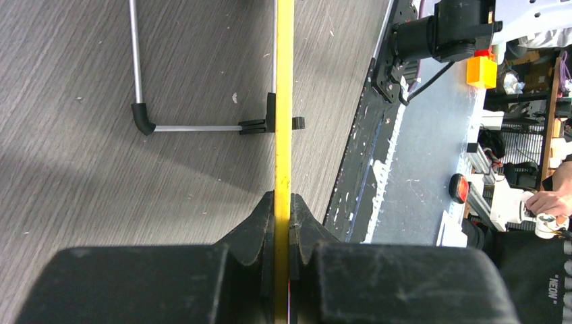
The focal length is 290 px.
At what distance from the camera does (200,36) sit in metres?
0.27

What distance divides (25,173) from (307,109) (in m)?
0.28

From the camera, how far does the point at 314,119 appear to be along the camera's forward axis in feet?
1.24

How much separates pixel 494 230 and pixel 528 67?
2.92 meters

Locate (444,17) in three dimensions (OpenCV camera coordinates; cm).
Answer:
(22.4, -20.6, 40.7)

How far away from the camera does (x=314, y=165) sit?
38.1 cm

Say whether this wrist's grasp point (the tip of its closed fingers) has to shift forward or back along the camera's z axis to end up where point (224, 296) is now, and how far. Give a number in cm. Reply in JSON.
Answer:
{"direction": "back", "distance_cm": 11.6}

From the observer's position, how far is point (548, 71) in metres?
2.86

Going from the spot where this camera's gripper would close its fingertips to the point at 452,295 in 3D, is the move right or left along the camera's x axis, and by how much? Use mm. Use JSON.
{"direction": "right", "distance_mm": 20}

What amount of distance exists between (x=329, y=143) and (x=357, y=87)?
0.11m

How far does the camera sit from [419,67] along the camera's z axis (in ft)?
1.86

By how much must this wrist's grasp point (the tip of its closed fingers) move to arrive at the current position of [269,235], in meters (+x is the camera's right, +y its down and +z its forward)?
(-0.003, 0.005, -0.058)

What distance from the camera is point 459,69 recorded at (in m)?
0.73

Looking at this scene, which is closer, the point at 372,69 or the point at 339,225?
the point at 339,225

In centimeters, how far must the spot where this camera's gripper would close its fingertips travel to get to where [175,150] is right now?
14.5

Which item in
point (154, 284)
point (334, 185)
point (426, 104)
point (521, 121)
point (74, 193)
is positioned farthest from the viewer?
point (521, 121)

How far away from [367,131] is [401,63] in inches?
5.72

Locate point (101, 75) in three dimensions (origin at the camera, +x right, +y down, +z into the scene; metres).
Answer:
(-0.136, -0.066, 0.214)

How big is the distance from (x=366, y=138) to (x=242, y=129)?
23.5 centimetres

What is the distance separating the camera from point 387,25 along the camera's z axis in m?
0.48

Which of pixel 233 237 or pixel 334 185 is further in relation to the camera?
pixel 334 185

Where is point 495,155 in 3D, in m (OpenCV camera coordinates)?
(2.558, -0.102, 3.519)

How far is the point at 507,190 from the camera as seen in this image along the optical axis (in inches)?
36.93

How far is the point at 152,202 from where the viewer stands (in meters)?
0.24

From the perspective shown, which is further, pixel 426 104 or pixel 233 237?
pixel 426 104

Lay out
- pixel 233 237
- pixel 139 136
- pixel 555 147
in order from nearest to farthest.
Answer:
pixel 233 237 → pixel 139 136 → pixel 555 147

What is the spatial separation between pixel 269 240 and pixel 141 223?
0.19 metres
